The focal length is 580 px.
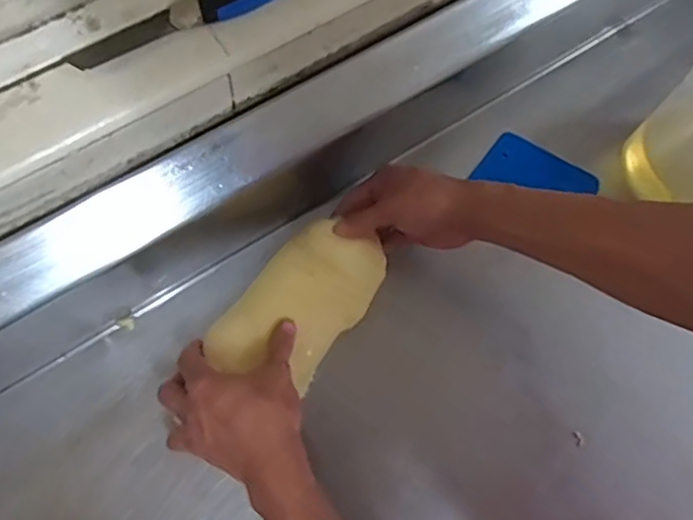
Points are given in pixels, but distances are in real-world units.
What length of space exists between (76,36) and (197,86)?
8.2 cm

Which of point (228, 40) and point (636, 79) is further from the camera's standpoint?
point (636, 79)

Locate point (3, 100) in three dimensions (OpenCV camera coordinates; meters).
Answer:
(-0.215, -0.100, 0.354)

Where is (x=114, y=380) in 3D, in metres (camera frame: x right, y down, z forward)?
(-0.204, 0.105, 0.515)

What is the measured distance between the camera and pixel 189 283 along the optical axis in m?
0.541

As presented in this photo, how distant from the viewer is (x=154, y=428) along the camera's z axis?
1.664ft

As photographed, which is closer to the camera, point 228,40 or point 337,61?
point 228,40

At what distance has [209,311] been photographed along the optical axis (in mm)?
544

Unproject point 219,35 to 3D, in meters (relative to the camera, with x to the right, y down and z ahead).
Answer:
(-0.085, -0.150, 0.379)

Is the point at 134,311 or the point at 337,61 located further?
the point at 134,311

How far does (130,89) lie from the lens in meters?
0.366

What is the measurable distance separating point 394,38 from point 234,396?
0.307 meters

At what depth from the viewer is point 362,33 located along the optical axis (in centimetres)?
44.2

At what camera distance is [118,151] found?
1.276ft

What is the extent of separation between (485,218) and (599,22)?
1.255ft

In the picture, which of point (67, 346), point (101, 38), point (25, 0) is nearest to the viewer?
point (25, 0)

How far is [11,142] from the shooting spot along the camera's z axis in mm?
353

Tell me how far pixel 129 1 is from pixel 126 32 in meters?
0.020

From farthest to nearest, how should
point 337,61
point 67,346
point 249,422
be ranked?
point 67,346 → point 337,61 → point 249,422

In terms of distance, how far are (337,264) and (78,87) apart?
0.803 ft

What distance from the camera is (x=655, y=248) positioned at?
38.2 cm

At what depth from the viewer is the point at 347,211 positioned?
20.32 inches

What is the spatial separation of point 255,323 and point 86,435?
6.74 inches
